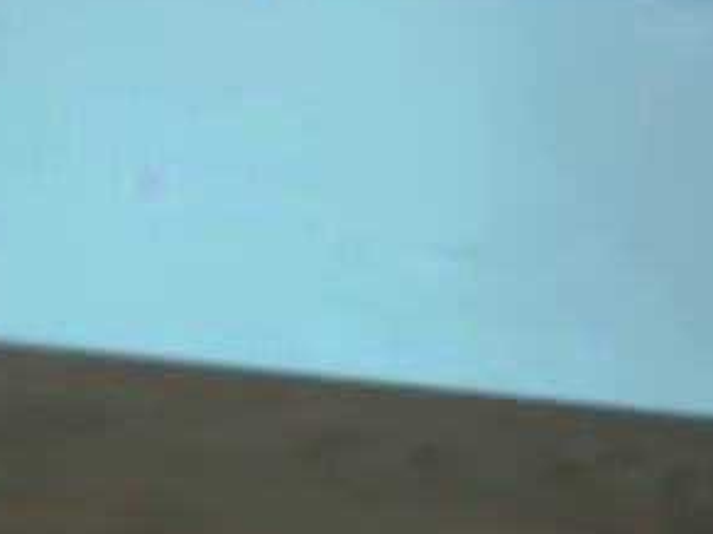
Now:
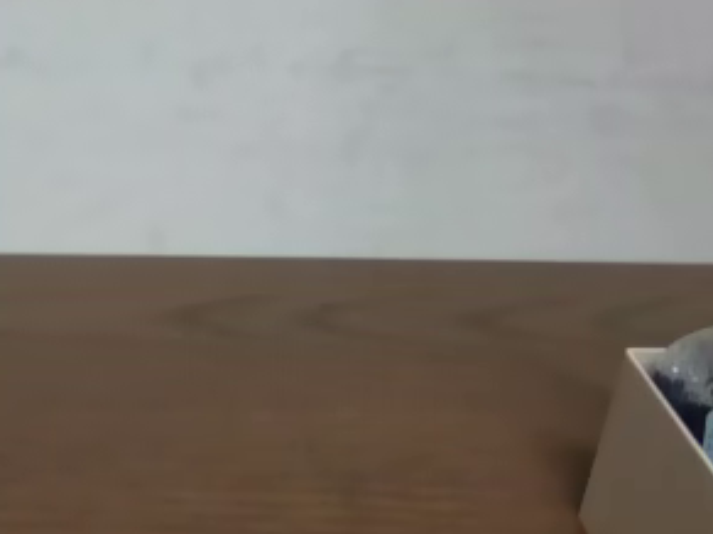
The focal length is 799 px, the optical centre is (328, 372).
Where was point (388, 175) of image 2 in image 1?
[497, 329]
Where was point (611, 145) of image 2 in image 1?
[696, 322]
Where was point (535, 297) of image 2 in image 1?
[611, 448]
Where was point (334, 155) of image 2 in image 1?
[453, 311]
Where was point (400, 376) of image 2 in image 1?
[483, 524]
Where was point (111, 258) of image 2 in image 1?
[262, 371]
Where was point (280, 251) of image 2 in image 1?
[399, 377]
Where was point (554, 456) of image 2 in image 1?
out of view
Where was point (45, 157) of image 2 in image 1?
[219, 293]
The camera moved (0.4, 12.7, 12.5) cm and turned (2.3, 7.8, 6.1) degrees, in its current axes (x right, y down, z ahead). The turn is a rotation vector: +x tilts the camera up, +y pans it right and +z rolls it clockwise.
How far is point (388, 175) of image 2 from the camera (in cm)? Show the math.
In image 1: (497, 329)
Lens distortion: small
Corrected for the turn = (497, 329) rotated by (-2.3, -7.8, -6.1) degrees = (382, 350)
Shift in y = 350 - 175 = 175 px
Pixels from centre = 350 - 372 = -22 px
Depth = (focal length × move down - pixels from centre × move ahead) / shift = (799 × 12.7 - (-22) × 12.5) / 175 = (10147.3 - (-275)) / 175 = 10422.3 / 175 = 59.6 cm
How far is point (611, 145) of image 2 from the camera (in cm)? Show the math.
In image 1: (696, 322)
Lens distortion: small
Corrected for the turn = (696, 322) rotated by (-2.3, -7.8, -6.1) degrees = (565, 325)
Shift in y = 325 - 145 = 180 px
Pixels from centre = 325 - 372 = -47 px
Depth = (focal length × move down - pixels from centre × move ahead) / shift = (799 × 12.7 - (-47) × 12.5) / 180 = (10147.3 - (-587.5)) / 180 = 10734.8 / 180 = 59.6 cm
